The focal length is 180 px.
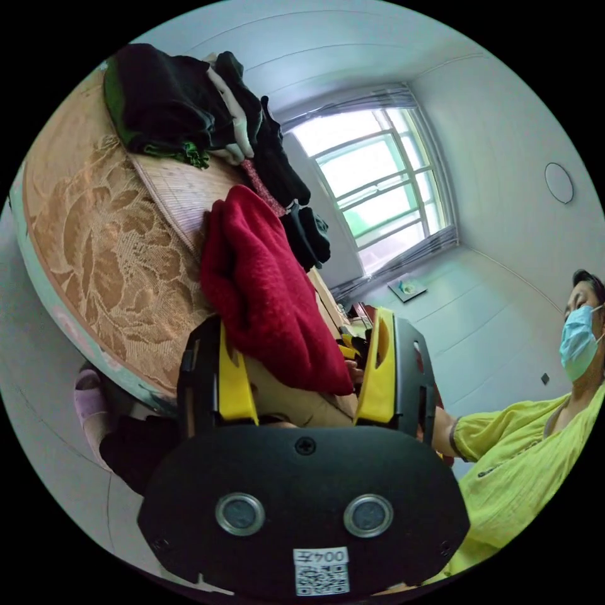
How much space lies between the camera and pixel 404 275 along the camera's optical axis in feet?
11.201

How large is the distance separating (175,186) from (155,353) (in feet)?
0.887

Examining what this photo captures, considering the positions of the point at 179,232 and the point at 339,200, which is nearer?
the point at 179,232

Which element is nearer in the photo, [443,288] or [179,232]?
[179,232]

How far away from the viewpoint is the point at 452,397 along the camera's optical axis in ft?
5.228

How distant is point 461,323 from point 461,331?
0.465ft

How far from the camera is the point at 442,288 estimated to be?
2711 millimetres

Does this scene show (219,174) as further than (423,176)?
No

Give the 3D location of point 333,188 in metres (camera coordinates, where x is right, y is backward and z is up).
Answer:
(0.490, -2.647, 2.056)

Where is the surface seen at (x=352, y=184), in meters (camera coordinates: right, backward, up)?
(0.830, -2.618, 2.169)

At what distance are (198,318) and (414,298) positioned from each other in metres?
3.506

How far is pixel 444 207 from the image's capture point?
8.679 ft

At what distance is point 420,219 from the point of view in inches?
117.49

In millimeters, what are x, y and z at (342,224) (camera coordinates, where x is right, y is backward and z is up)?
(666, -2945, 1492)

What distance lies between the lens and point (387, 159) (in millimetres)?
2343

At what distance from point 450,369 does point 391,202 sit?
3.040 m

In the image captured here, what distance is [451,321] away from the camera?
88.66 inches

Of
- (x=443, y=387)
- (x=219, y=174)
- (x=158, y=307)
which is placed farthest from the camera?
(x=443, y=387)

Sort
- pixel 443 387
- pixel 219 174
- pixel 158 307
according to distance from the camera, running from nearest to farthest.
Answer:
pixel 158 307, pixel 219 174, pixel 443 387

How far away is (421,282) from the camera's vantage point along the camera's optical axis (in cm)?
306.8

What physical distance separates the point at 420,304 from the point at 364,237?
1.661 metres

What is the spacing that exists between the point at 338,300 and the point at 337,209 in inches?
69.91

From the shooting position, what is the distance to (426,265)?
10.686 ft
